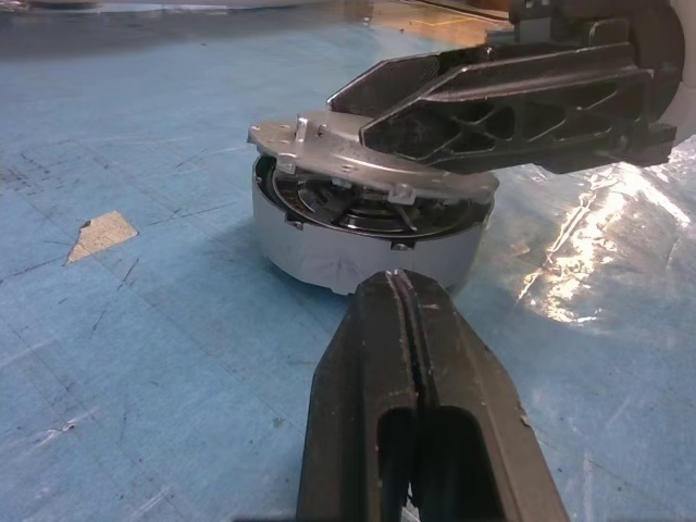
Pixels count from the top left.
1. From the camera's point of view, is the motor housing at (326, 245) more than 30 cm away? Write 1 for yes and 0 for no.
0
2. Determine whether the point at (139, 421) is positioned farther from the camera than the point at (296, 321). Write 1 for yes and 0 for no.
0
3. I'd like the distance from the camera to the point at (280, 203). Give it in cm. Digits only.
13.8
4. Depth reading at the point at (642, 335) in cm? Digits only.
15.5
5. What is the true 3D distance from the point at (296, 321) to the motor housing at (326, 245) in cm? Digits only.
3.0
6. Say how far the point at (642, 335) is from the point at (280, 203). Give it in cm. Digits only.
13.8
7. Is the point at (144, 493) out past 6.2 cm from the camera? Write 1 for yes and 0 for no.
1
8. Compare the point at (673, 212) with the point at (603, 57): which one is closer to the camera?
point at (603, 57)
